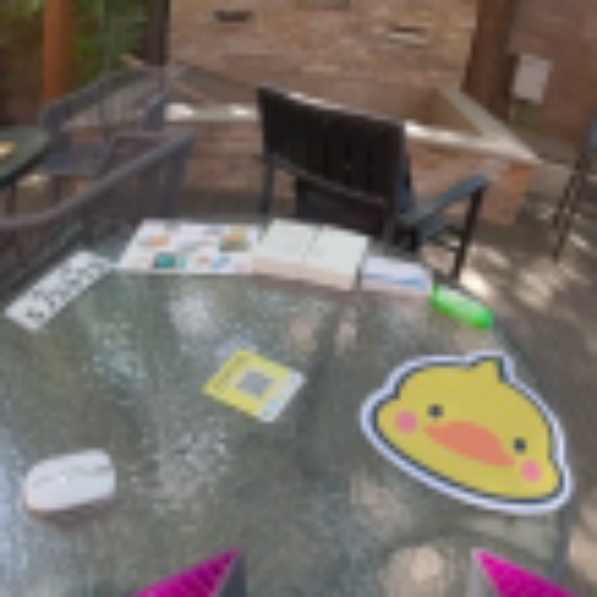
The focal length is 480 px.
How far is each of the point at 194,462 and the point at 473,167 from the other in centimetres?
243.9

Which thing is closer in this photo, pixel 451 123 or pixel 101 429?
pixel 101 429

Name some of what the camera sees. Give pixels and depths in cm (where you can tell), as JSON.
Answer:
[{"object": "small white mouse", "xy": [73, 479], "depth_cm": 38.5}, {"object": "small yellow-green card", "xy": [249, 386], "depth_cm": 52.6}, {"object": "round glass table", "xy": [293, 512]}]

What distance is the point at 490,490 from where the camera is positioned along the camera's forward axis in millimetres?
428

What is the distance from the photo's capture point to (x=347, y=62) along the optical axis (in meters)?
3.805

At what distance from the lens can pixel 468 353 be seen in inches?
23.58

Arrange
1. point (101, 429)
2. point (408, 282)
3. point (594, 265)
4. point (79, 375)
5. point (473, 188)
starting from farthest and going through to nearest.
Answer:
point (594, 265)
point (473, 188)
point (408, 282)
point (79, 375)
point (101, 429)

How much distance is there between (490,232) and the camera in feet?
8.348

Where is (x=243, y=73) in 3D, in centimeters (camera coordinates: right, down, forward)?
(-52.7, -200.7, 389.9)

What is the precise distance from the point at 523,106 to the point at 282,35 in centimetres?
235.3

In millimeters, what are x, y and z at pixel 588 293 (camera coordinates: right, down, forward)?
(1490, -82, 2170)

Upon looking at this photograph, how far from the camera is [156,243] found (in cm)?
75.6

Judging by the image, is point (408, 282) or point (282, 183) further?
point (282, 183)

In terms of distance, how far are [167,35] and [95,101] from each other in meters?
2.131

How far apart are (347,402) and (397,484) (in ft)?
0.372

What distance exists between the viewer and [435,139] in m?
2.377

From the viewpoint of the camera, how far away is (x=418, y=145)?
239.1 cm

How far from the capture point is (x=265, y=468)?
0.440 meters
